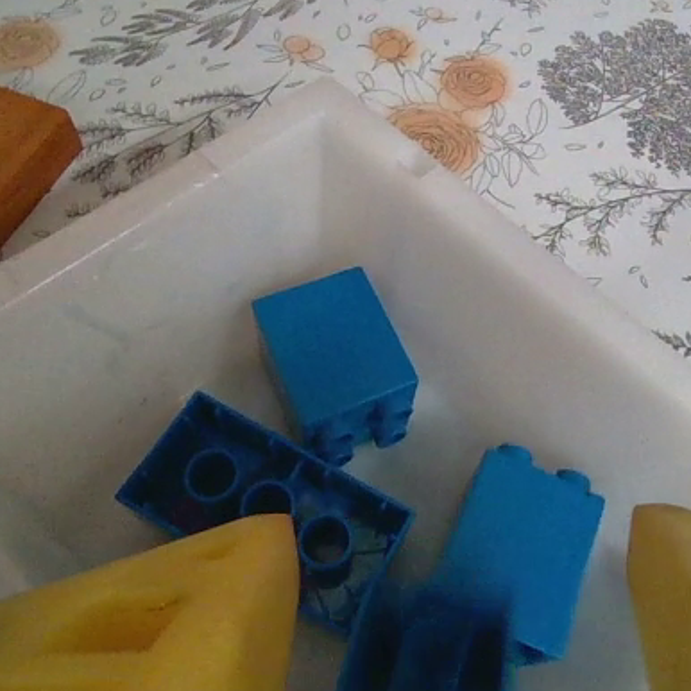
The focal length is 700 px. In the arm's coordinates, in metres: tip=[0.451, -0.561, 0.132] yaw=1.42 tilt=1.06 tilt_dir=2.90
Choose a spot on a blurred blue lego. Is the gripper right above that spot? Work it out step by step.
Blurred blue lego: pixel (418, 656)
Going straight down, the gripper lands at: (416, 621)
Gap right in the image ≈ 0.000 m
Gap up in the image ≈ -0.006 m
Image right, in the arm's axes = (cos(yaw), sin(yaw)) = (cos(1.42), sin(1.42)) = (0.150, 0.989)
Image up, in the arm's axes = (-sin(yaw), cos(yaw)) = (-0.989, 0.150)
Move = gap right × image right + gap up × image up = 0.000 × (0.150, 0.989) + (-0.006) × (-0.989, 0.150) = (0.006, -0.001) m
New position = tip + move = (0.451, -0.561) + (0.006, -0.001) = (0.457, -0.562) m
Distance to move = √(0.006² + (-0.001)²) = 0.006 m
Lined up (within 0.02 m)? 0.006 < 0.02, so yes
